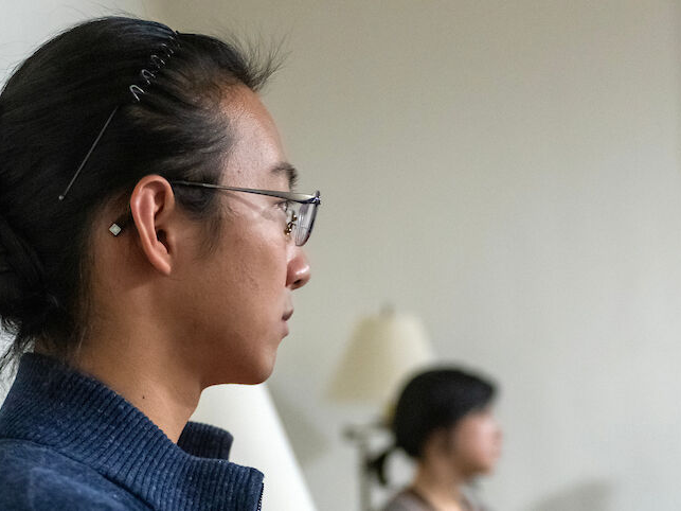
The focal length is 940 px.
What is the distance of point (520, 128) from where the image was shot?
151 inches

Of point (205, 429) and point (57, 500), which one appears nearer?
point (57, 500)

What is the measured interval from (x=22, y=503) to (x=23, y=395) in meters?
0.15

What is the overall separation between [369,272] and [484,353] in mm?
570

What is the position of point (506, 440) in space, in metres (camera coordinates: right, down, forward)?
(0.66, 0.74, 3.77)

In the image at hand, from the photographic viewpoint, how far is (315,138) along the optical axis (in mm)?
3934

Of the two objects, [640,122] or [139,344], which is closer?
[139,344]

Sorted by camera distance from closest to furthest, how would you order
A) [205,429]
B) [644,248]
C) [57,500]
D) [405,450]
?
1. [57,500]
2. [205,429]
3. [405,450]
4. [644,248]

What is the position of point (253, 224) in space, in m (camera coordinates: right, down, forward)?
(-0.08, -0.03, 0.91)

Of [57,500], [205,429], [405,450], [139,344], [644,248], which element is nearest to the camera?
[57,500]

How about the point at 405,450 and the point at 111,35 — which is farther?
the point at 405,450

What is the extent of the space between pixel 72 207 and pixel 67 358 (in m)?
0.14

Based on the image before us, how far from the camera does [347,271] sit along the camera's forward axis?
12.8 feet

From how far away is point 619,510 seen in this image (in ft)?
12.0

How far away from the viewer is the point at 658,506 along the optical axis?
363 cm

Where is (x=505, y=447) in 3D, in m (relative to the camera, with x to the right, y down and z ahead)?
(0.66, 0.77, 3.76)

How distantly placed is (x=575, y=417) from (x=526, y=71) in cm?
140

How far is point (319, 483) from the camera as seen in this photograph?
12.6 ft

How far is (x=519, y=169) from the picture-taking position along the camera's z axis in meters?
3.81

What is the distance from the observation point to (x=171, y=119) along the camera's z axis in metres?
0.87

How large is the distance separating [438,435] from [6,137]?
2.26 metres

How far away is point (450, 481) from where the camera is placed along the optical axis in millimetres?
2860

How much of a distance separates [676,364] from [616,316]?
29 cm
